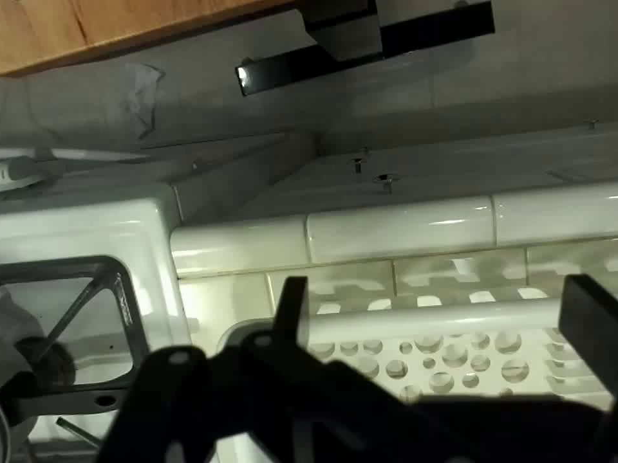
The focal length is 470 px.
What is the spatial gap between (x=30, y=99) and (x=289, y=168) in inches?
39.23

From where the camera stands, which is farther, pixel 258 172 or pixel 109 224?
pixel 258 172

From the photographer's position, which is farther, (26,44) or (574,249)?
(26,44)

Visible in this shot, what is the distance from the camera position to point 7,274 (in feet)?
1.543

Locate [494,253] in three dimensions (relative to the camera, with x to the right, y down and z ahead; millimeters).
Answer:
(155, 18, 382)

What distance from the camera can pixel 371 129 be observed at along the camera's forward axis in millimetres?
1322

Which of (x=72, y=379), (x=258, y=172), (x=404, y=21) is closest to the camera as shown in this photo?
(x=72, y=379)

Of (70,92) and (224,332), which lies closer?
(224,332)

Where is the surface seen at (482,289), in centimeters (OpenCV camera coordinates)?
(14.8, 5.0, 39.2)

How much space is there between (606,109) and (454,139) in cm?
39.7

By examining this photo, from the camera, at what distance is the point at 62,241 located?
1.475 ft

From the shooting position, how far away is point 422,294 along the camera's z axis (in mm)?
401

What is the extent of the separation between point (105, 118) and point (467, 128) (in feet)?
3.474

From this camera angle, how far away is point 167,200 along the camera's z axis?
0.440 metres

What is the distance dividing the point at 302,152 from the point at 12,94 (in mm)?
972

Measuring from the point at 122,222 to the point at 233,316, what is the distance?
128 mm

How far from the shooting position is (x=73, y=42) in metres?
0.444

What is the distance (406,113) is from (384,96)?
2.98 inches

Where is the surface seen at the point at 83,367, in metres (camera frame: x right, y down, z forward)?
(-0.235, 0.143, 0.517)

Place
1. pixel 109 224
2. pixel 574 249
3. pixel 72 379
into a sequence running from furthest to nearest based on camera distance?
pixel 72 379
pixel 109 224
pixel 574 249

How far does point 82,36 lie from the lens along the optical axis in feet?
1.446

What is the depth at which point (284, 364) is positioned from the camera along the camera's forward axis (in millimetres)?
106

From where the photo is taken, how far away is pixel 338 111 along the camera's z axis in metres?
1.326
